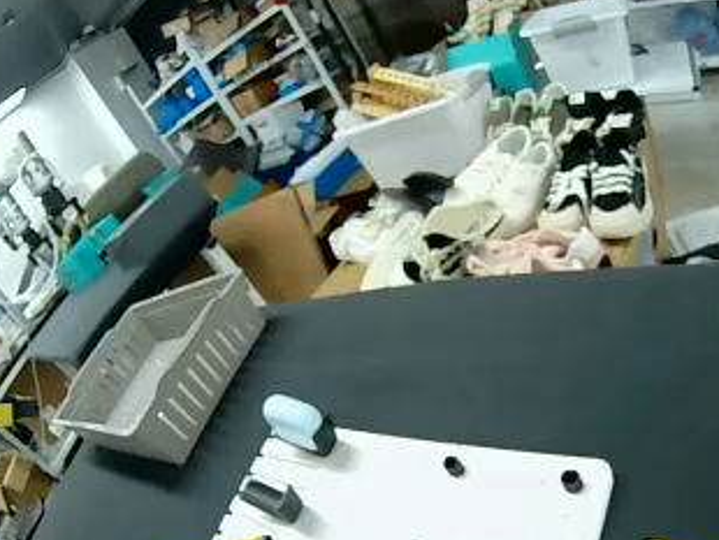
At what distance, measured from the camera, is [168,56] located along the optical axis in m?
4.26

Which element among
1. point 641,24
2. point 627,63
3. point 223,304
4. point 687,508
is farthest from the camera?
point 641,24

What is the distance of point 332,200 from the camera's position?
7.394 ft

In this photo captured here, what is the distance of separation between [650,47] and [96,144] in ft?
16.59

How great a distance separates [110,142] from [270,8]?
2.58 m

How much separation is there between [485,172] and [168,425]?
2.558 ft

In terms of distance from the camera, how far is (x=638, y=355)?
0.29 meters

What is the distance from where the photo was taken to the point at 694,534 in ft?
0.60

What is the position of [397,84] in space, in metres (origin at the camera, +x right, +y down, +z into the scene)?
(0.090, -0.543, 1.355)

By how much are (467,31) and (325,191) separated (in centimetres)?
107.0

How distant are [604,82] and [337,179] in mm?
1402

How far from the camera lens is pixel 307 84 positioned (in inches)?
140.99

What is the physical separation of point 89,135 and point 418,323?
535.7cm

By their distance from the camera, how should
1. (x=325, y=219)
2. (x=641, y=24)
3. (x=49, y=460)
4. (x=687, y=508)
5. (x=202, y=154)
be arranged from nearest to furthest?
(x=687, y=508), (x=325, y=219), (x=641, y=24), (x=49, y=460), (x=202, y=154)

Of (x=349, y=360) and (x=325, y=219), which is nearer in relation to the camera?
(x=349, y=360)

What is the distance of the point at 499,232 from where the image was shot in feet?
2.91

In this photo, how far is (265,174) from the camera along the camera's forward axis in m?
3.81

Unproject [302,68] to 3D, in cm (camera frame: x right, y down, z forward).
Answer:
(-48.9, -157.0, 357.3)

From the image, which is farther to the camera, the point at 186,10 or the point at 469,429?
the point at 186,10

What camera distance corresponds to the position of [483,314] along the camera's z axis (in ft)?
1.37

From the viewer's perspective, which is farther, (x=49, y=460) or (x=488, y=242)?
(x=49, y=460)

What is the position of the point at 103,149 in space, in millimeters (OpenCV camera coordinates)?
(-2795, -1401, 4701)

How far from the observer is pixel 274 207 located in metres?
1.73
